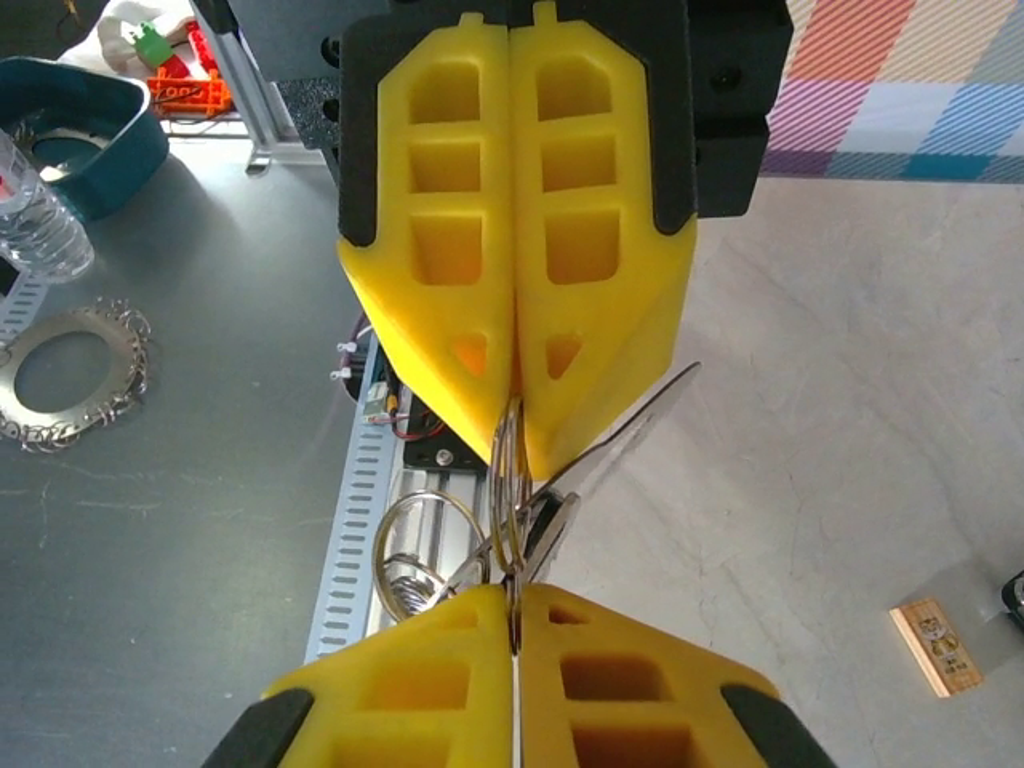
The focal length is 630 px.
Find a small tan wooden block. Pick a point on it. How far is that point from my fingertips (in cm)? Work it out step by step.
Where the fingertips would meet: pixel (514, 623), depth: about 9.3 cm
Small tan wooden block: pixel (948, 664), depth: about 42.6 cm
Forward = object depth - fingertip depth = 42.6 - 9.3 = 33.3 cm
Right of the fingertips: about 30.1 cm
Down from the fingertips: about 15.5 cm
Distance = sqrt(forward^2 + right^2 + down^2) = sqrt(33.3^2 + 30.1^2 + 15.5^2) = 47.5 cm
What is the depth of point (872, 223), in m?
0.640
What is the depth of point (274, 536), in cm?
49.5
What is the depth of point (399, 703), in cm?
7.3
